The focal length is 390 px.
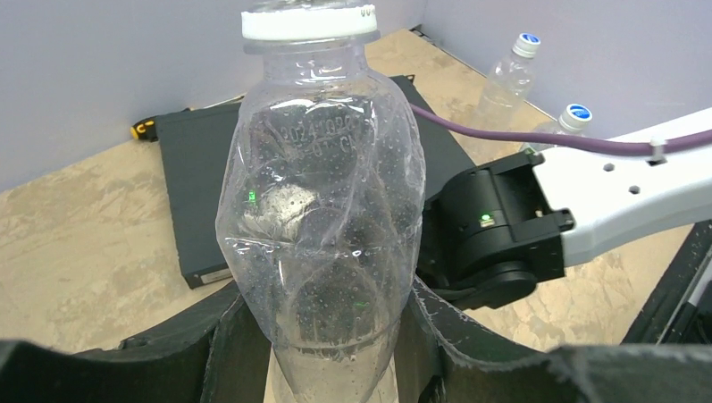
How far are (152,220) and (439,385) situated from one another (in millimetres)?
554

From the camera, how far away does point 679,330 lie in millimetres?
513

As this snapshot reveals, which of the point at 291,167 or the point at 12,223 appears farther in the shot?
the point at 12,223

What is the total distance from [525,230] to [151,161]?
56.8 centimetres

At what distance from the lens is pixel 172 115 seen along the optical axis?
0.599 meters

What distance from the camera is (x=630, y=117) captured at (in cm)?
70.7

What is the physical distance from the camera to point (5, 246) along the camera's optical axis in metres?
0.486

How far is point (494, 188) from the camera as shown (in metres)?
0.239

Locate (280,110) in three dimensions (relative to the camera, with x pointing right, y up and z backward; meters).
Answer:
(-0.017, 0.021, -0.089)

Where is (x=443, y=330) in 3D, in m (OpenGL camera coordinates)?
(0.019, -0.027, -0.082)

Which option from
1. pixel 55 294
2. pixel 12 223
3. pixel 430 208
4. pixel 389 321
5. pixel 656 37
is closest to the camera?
pixel 389 321

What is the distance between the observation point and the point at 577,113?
1.481ft

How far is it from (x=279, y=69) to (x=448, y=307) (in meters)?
0.071

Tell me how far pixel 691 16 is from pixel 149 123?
0.846 m

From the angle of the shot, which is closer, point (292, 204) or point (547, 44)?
point (292, 204)

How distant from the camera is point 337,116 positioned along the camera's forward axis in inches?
3.48

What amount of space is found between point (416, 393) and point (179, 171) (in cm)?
52.5

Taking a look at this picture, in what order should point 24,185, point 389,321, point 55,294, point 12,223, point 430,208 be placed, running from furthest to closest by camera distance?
point 24,185
point 12,223
point 55,294
point 430,208
point 389,321

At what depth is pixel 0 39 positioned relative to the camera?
1.433ft

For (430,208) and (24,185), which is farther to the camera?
(24,185)

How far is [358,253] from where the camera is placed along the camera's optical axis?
0.300ft

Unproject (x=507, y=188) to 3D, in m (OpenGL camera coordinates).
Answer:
(0.093, 0.008, -0.237)

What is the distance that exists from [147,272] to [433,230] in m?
0.389
